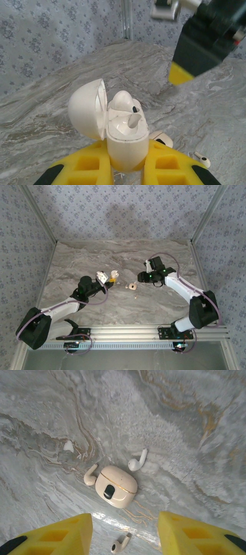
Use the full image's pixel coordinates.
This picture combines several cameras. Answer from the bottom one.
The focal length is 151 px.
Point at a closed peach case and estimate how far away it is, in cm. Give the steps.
Pixel: (116, 491)
Edges: (99, 473), (132, 499)
Apparent span = √((132 - 99)² + (499 - 473)²) = 42 px
Physical span ≈ 5.3 cm
Depth = focal length · physical span / apparent span = 151 · 5.3 / 42 = 19.1 cm
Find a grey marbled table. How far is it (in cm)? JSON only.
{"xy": [191, 420], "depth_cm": 16.9}
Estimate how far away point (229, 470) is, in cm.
15.5
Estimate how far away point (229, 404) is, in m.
0.155
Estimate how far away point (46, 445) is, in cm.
26.1
